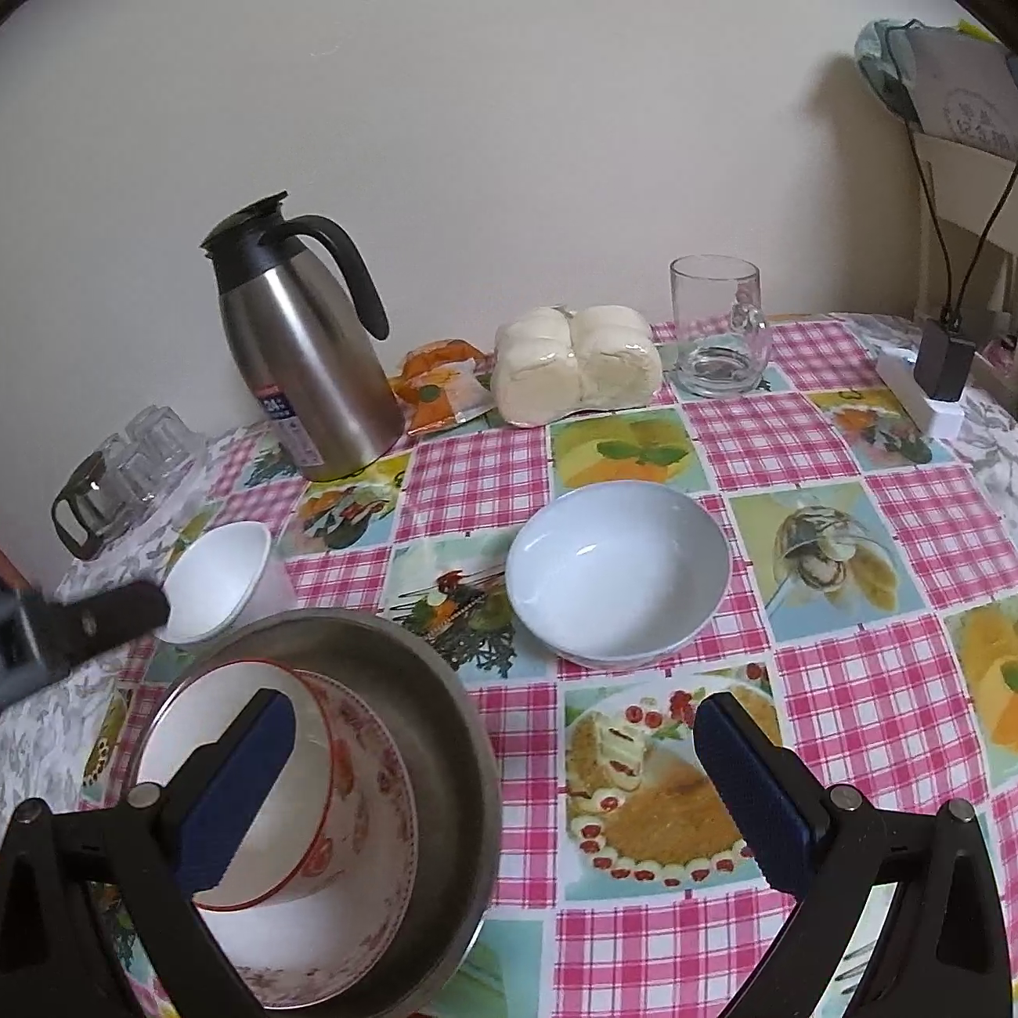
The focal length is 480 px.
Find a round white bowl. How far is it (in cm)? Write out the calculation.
Pixel: (619, 570)
Edges: (546, 643), (691, 498)
Apparent size = √((691 - 546)² + (643 - 498)²) = 205 px
True size ≈ 11.2 cm
Distance = focal length × true size / apparent size = 480 × 11.2 / 205 = 26.2 cm
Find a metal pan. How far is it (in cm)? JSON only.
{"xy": [392, 669], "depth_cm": 23.4}
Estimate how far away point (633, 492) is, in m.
0.265
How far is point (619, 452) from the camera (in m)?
0.361
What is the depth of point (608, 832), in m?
0.196
